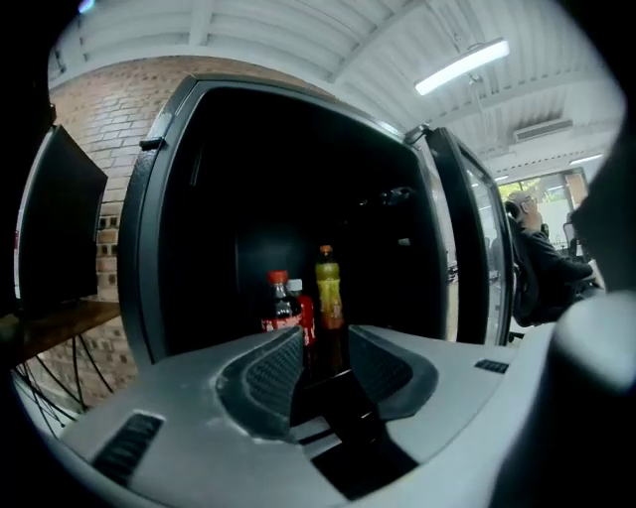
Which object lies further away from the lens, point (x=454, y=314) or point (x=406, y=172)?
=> point (x=406, y=172)
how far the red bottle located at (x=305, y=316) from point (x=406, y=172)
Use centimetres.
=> 33.2
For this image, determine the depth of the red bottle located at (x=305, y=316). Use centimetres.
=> 28.3
